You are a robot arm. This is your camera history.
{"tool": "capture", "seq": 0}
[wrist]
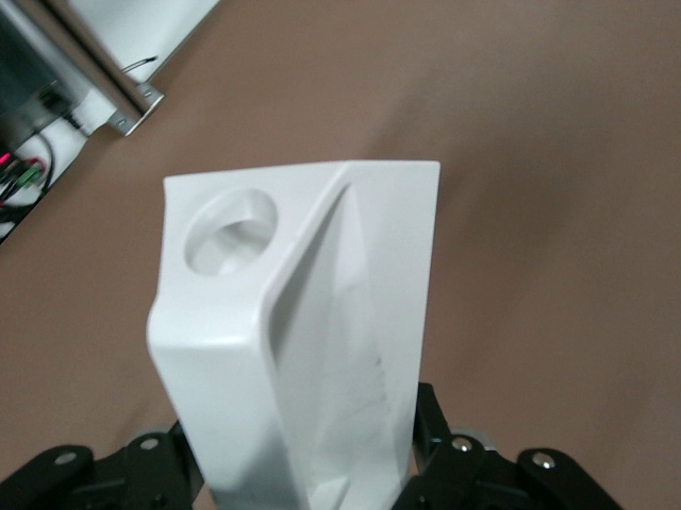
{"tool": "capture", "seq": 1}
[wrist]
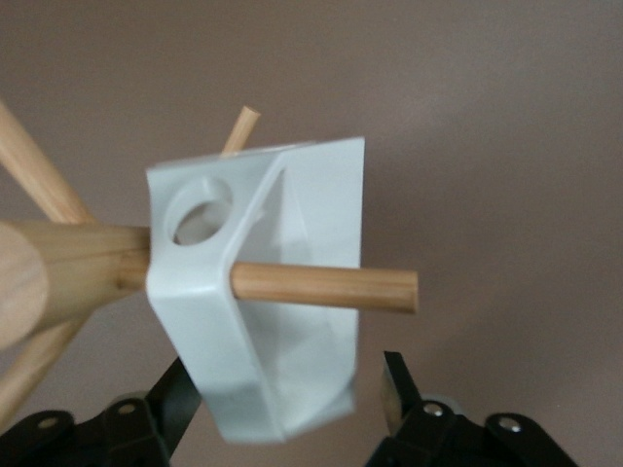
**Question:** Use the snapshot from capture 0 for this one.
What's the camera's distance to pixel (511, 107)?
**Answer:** Depth: 62.7 centimeters.

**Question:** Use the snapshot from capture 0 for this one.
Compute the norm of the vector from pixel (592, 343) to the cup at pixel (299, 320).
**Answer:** Looks like 60.7 centimeters.

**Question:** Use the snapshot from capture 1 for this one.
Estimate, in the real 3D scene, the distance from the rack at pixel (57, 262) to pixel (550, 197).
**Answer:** About 44.0 centimeters apart.

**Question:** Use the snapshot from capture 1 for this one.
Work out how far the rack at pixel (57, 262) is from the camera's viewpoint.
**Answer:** The camera is 7.6 centimeters from the rack at pixel (57, 262).

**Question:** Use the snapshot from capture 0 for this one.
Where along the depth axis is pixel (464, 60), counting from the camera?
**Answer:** It's about 63.8 centimeters away.

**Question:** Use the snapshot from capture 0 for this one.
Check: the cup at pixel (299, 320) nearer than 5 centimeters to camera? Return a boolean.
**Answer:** false

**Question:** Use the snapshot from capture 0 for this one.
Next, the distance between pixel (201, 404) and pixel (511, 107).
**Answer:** About 66.7 centimeters.

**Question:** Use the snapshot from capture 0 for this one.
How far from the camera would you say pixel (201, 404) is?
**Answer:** Pixel (201, 404) sits about 8.5 centimeters away.

